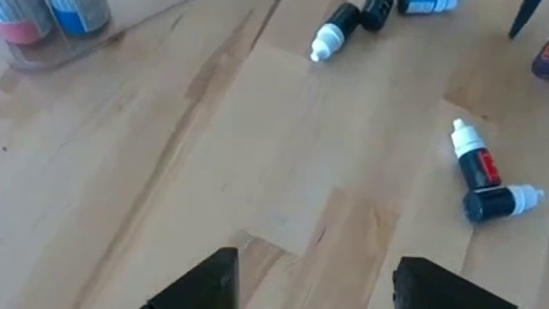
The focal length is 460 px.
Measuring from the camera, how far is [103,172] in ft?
0.88

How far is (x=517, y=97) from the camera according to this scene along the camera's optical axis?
316 millimetres

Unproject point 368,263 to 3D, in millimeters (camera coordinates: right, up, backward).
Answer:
(54, -62, -255)

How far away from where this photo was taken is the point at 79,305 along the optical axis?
0.23 m

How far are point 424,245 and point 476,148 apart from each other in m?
0.07

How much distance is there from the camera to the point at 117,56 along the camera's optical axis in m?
0.31

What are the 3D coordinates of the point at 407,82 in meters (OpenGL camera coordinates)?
(0.092, 0.049, -0.315)

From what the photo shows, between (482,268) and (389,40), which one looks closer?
(482,268)

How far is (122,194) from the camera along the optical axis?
0.26 metres

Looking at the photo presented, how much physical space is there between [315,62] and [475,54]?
0.12 metres

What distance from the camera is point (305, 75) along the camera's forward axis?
31.1 cm

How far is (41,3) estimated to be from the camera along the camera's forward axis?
0.928 feet

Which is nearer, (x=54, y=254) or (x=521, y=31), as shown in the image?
(x=54, y=254)

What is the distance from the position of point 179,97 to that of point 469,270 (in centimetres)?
20.6

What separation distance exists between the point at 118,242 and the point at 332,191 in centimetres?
12.6

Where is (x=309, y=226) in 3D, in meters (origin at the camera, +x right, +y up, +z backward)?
(0.021, -0.042, -0.263)

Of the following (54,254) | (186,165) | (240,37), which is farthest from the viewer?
(240,37)

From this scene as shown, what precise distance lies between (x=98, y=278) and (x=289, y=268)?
0.340ft

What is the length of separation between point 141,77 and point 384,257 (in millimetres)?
190

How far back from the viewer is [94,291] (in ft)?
0.78

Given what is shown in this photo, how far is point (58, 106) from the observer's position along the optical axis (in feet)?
0.94

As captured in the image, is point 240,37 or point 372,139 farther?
point 240,37

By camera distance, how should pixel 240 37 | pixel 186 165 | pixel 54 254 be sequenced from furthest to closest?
pixel 240 37 → pixel 186 165 → pixel 54 254
